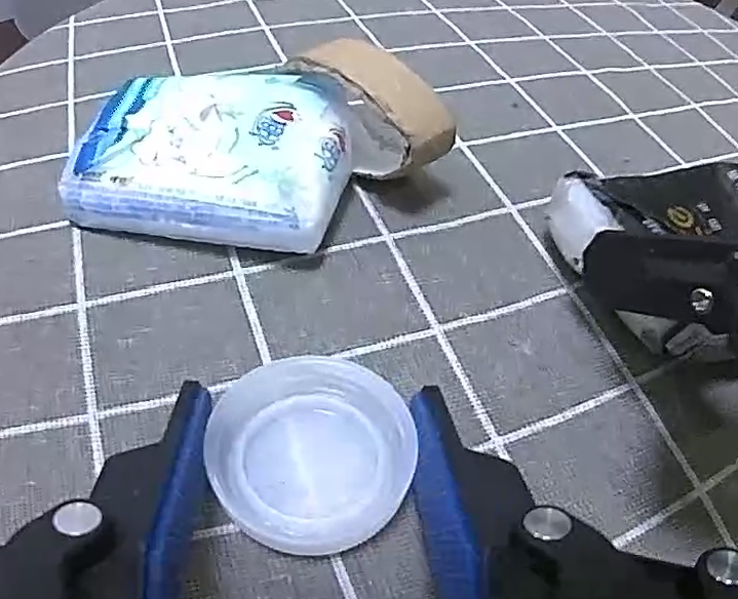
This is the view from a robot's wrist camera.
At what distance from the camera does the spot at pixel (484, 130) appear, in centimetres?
That's 20.8 centimetres.
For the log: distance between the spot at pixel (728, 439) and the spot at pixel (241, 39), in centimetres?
22.2 centimetres or so.
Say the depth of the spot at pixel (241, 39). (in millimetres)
About 236 millimetres.
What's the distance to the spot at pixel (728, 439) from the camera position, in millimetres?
The spot at pixel (728, 439) sits about 137 millimetres away.
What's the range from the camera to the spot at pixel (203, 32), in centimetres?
About 23.7 centimetres from the camera.
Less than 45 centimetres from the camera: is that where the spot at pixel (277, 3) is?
Yes
